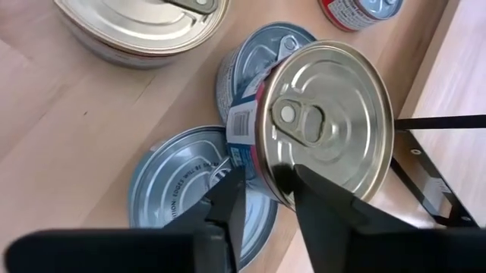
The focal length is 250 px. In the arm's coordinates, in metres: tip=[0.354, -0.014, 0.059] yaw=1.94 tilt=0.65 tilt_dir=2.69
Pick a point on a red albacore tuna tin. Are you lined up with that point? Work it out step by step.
Red albacore tuna tin: pixel (353, 14)
Where the gripper would land if lowered vertically: (265, 178)
Gap right in the image ~ 0.124 m
Gap up in the image ~ 0.131 m
Image right, in the arm's axes = (cos(yaw), sin(yaw)) = (cos(1.94), sin(1.94)) = (-0.361, 0.933)
Image up, in the arm's axes = (-sin(yaw), cos(yaw)) = (-0.933, -0.361)
Move = gap right * image right + gap up * image up = 0.124 * (-0.361, 0.933) + 0.131 * (-0.933, -0.361) = (-0.167, 0.068) m
New position = tip + move = (0.354, -0.014) + (-0.167, 0.068) = (0.187, 0.054) m
Length of the move = sqrt((-0.167)**2 + 0.068**2) = 0.180 m
Lined up (within 0.02 m)? 0.180 >= 0.02, so no
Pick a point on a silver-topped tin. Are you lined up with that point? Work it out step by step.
Silver-topped tin: pixel (279, 38)
Where the gripper would land if lowered vertically: (265, 178)
Gap right in the image ~ 0.034 m
Gap up in the image ~ 0.085 m
Image right, in the arm's axes = (cos(yaw), sin(yaw)) = (cos(1.94), sin(1.94)) = (-0.361, 0.933)
Image up, in the arm's axes = (-sin(yaw), cos(yaw)) = (-0.933, -0.361)
Move = gap right * image right + gap up * image up = 0.034 * (-0.361, 0.933) + 0.085 * (-0.933, -0.361) = (-0.092, 0.001) m
New position = tip + move = (0.354, -0.014) + (-0.092, 0.001) = (0.262, -0.013) m
Length of the move = sqrt((-0.092)**2 + 0.001**2) = 0.092 m
Lined up (within 0.02 m)? 0.092 >= 0.02, so no
